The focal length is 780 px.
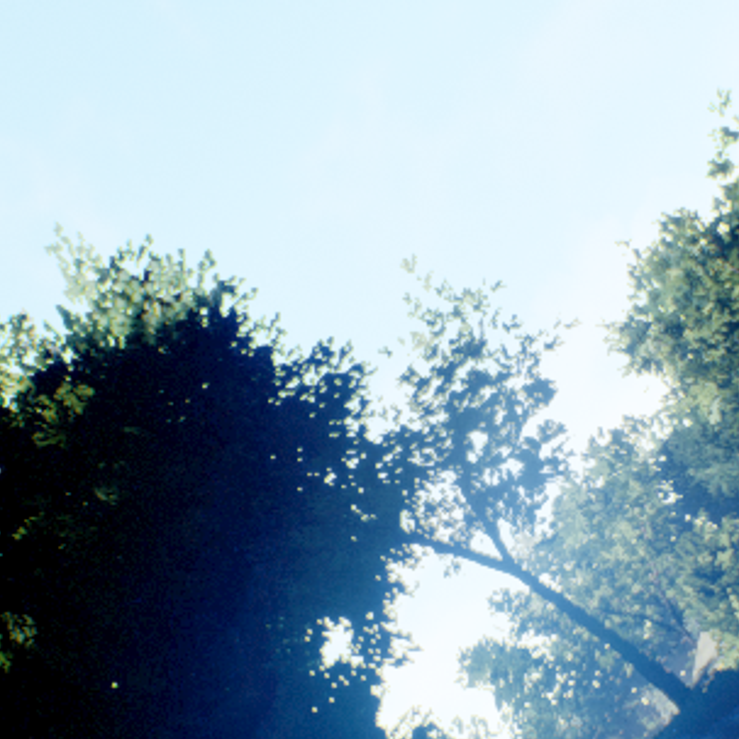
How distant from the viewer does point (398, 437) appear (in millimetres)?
32652

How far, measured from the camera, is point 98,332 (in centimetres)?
2905

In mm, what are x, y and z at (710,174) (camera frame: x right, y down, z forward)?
(20268, -11370, 45020)

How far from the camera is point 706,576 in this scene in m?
13.3

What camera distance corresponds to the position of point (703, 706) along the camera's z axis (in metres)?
18.4

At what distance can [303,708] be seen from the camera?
37.2 m

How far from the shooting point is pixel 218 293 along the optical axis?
26055 mm

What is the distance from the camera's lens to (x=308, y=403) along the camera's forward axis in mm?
29313

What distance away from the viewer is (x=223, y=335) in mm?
26864

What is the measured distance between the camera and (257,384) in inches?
1228
